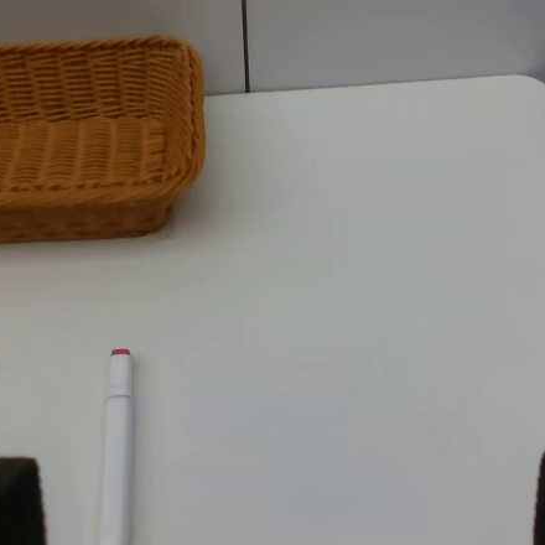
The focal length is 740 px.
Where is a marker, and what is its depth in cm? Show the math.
Location: (117, 471)
Opposite edges: (102, 471), (133, 472)
Size in the image = sqrt((133 - 102)^2 + (472 - 471)^2) = 31 px
Real size: about 1.7 cm
Depth = focal length * real size / size in the image = 740 * 1.7 / 31 = 40.6 cm
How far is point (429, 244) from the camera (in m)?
0.538
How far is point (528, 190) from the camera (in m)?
0.576
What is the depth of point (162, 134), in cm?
62.1
